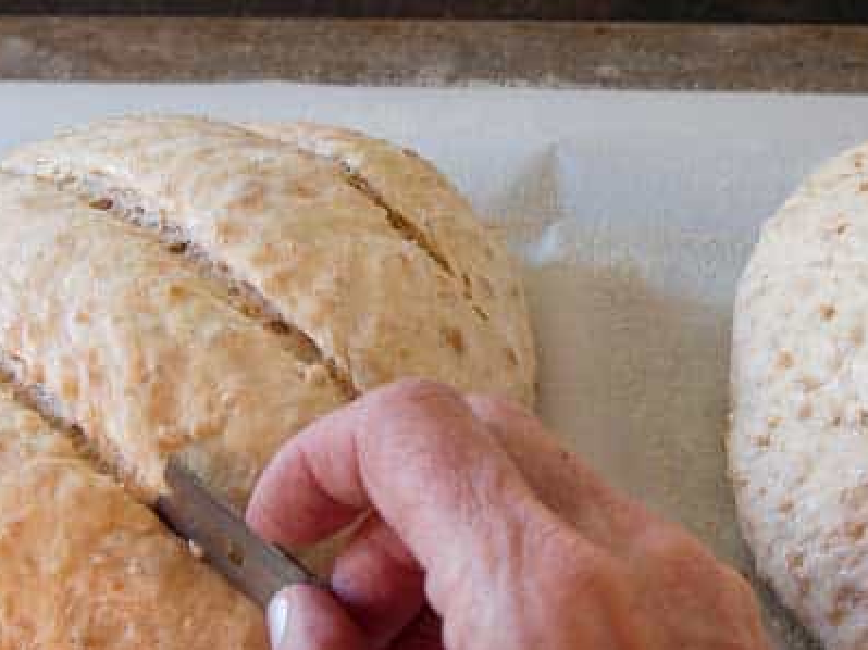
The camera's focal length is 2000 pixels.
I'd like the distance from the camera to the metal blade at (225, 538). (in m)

0.51 metres from the camera.

